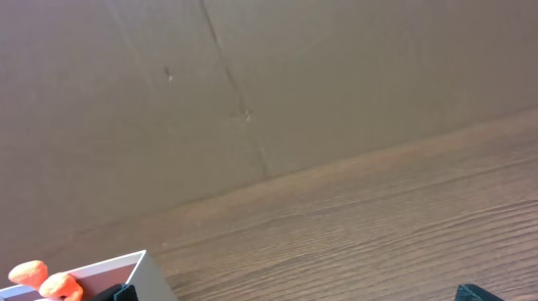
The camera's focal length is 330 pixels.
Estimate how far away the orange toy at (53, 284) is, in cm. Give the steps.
True span ~ 7.1 cm
Opposite edges: (15, 267), (81, 297)
Span in the image = sqrt((81 - 15)**2 + (297 - 267)**2) = 72 px
Distance from the camera = focal length * true span / span in the image = 330 * 7.1 / 72 = 32.5 cm
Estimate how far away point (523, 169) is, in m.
0.421
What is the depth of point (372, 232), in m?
0.406
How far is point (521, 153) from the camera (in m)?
0.454
